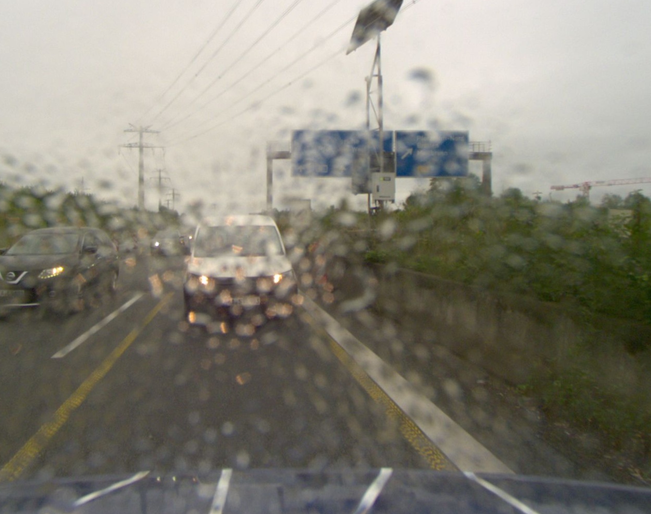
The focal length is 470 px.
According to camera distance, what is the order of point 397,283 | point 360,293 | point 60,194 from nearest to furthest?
point 397,283 < point 360,293 < point 60,194

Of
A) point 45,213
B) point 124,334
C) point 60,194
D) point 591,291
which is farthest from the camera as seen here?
point 60,194

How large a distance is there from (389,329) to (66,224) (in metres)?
47.4

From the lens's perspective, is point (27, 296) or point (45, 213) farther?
point (45, 213)

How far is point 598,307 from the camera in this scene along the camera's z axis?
4.17m

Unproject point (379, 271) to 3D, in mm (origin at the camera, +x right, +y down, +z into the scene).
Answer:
(873, 248, 9101)

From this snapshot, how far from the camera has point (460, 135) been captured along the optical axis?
150 feet

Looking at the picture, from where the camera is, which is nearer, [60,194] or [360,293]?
[360,293]

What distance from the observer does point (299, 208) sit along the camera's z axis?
28017 millimetres

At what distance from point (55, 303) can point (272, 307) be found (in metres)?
3.87

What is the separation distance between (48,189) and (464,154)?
50.6m

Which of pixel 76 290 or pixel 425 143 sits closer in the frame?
pixel 76 290

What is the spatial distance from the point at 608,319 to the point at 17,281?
791cm

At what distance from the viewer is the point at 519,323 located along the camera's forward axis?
483cm

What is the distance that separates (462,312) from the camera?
5964mm

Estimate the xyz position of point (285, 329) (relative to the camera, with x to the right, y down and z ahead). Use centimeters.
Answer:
(-71, 117, 770)

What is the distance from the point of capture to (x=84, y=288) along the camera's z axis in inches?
333

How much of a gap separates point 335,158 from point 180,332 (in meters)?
37.5

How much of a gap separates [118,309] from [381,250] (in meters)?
6.03

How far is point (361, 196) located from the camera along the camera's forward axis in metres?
12.8

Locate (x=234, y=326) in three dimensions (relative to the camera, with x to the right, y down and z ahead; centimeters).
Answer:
(-137, 100, 674)

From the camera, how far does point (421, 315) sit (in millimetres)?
7013

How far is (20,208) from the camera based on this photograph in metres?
42.4
